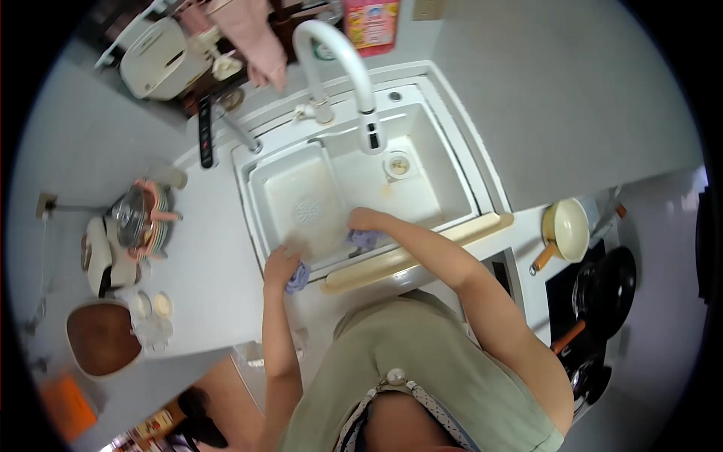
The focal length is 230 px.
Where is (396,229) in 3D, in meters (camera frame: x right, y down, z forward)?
(0.067, -0.025, 0.434)

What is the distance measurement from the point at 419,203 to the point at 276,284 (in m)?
0.533

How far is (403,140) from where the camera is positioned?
820 mm

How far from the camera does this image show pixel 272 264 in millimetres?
486

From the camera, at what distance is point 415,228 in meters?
0.426

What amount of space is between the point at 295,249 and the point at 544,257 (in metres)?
0.696

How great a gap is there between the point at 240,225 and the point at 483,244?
2.153 ft

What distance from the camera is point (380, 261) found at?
54.0 cm

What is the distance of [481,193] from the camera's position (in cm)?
55.5

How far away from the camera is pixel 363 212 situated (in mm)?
510

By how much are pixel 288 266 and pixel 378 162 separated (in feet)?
1.588

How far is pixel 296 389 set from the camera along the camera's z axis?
13.89 inches

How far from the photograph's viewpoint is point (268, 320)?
1.363ft

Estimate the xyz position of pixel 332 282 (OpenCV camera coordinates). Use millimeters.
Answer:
(-67, 93, 536)

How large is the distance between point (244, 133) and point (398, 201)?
0.520m

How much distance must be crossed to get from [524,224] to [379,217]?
16.48 inches

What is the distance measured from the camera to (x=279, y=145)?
583 mm

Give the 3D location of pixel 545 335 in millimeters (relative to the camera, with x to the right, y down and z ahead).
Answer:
(615, 312, 544)

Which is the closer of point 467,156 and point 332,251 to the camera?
point 467,156
